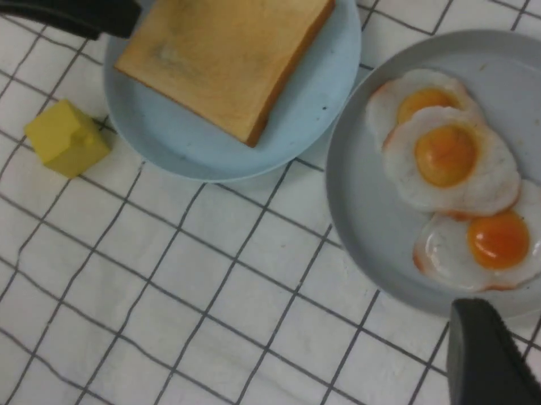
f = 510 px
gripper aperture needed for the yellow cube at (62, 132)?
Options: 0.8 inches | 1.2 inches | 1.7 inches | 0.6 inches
1.7 inches
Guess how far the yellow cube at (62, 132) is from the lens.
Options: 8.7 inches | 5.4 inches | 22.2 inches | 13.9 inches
13.9 inches
